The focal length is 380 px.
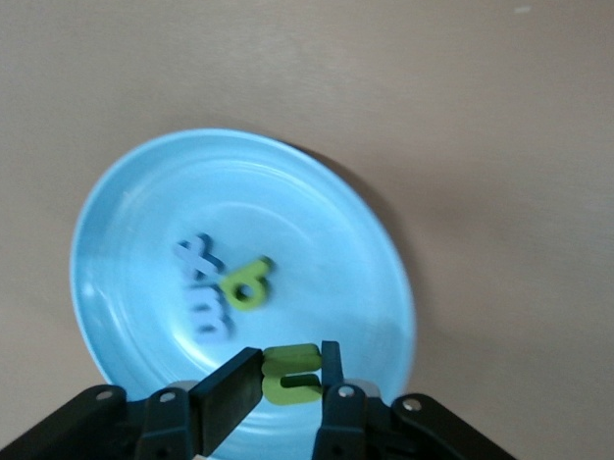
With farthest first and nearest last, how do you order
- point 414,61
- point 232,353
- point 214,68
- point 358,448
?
point 232,353 > point 214,68 > point 414,61 > point 358,448

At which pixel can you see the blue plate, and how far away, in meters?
[319, 205], 0.194 meters

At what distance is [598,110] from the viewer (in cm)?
16.2

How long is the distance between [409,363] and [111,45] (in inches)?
9.22

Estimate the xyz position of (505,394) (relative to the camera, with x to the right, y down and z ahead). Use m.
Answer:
(0.106, 0.088, 0.200)

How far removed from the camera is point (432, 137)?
181mm

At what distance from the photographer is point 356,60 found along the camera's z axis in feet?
0.596

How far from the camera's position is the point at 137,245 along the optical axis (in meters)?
0.224

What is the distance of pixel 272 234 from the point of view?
0.680 ft

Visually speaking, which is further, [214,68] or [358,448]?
[214,68]

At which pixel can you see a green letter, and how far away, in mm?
(290, 374), 150 mm

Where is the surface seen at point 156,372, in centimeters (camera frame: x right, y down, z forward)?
(-9.4, 8.9, 23.7)

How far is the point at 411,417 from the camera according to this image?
103 mm

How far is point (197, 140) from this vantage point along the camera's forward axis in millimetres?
190

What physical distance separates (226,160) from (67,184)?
11.6 centimetres

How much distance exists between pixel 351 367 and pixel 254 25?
0.612ft

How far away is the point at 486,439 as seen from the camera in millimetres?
94

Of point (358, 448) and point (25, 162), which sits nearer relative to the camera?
point (358, 448)

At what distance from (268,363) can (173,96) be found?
150mm
